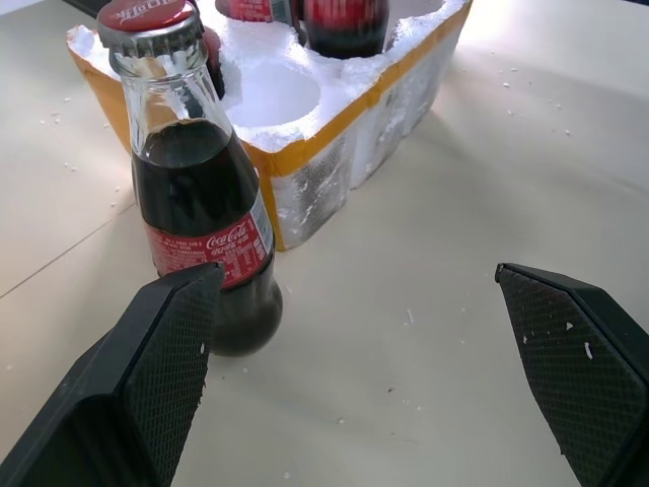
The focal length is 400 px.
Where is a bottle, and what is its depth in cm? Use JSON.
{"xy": [195, 177], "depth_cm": 13.1}
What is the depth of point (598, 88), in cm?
40.7
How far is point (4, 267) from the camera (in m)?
0.254
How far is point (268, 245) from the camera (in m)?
0.170
